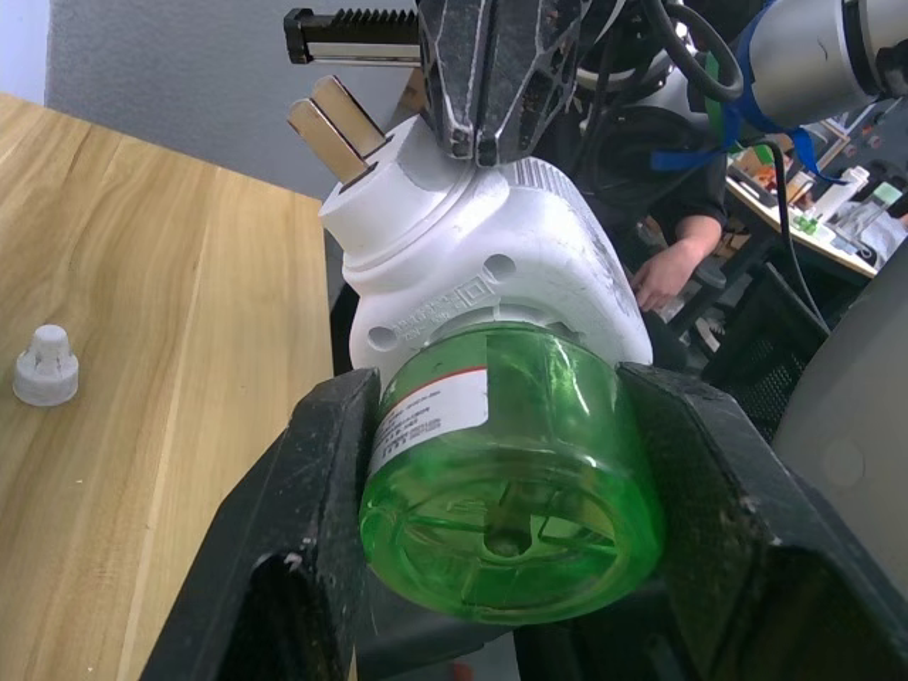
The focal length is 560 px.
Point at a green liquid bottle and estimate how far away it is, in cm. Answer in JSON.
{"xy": [511, 475], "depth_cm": 7.2}
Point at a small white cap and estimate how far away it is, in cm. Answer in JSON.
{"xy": [44, 366], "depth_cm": 27.1}
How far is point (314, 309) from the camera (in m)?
0.435
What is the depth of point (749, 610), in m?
0.061
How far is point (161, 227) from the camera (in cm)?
41.4
